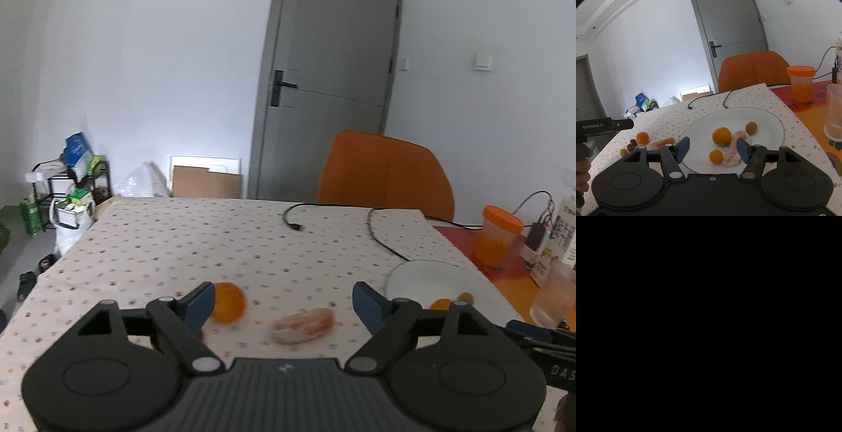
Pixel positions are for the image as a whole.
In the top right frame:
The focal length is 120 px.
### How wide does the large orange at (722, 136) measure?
Approximately 3.9 centimetres

